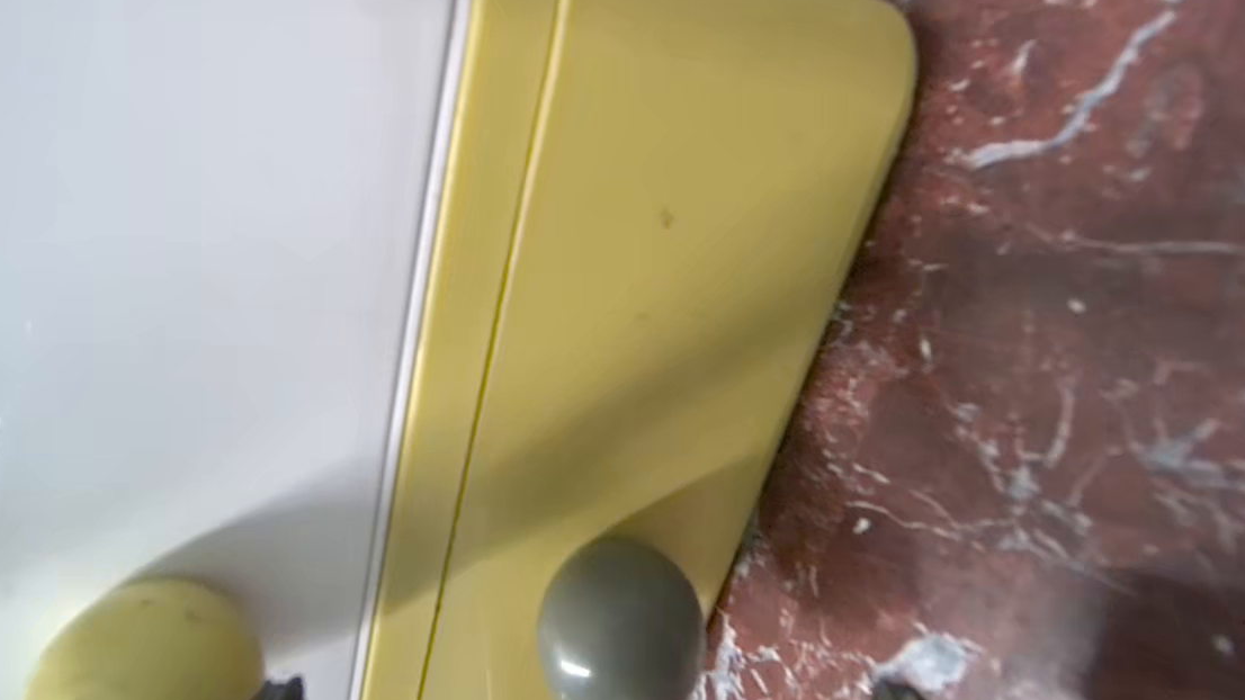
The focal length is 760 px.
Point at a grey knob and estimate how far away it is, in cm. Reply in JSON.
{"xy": [620, 635], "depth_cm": 12.0}
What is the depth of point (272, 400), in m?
0.099
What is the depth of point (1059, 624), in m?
0.099
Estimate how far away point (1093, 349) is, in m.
0.097
